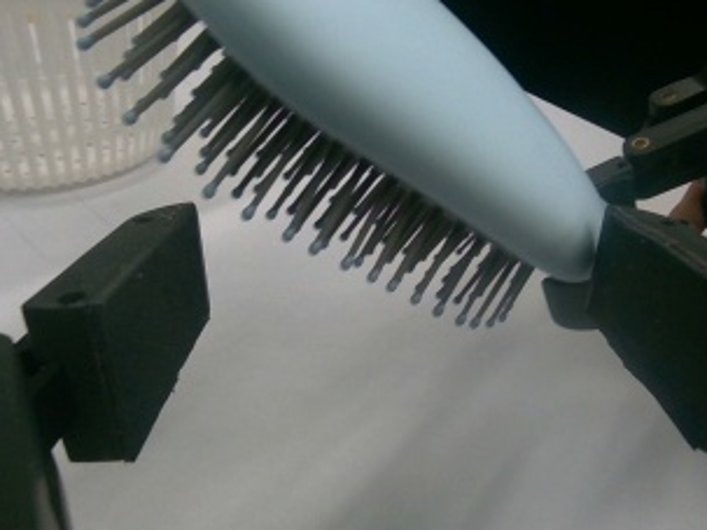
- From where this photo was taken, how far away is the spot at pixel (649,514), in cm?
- Approx. 18.5 centimetres
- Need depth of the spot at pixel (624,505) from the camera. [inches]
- Approx. 7.3 inches
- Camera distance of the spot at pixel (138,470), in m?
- Approx. 0.159 metres
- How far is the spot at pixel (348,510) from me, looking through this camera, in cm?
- Approx. 16.3 centimetres
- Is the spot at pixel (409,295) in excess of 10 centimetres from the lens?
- Yes
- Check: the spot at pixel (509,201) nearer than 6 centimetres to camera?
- No
